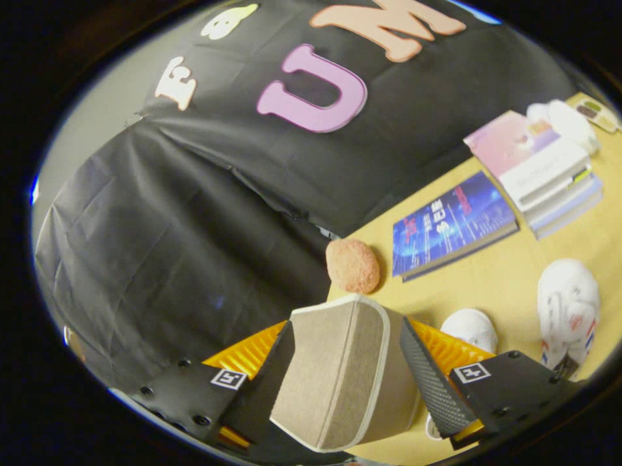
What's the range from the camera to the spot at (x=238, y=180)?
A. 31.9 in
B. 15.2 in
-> A
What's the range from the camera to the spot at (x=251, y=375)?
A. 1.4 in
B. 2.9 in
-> B
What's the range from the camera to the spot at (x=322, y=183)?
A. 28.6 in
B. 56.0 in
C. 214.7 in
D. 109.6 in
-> A
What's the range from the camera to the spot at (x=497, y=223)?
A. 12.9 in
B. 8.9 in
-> B
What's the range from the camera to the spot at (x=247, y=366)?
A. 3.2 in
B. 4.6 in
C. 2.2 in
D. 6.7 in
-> A
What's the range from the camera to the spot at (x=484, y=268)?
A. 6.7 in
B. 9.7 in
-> B
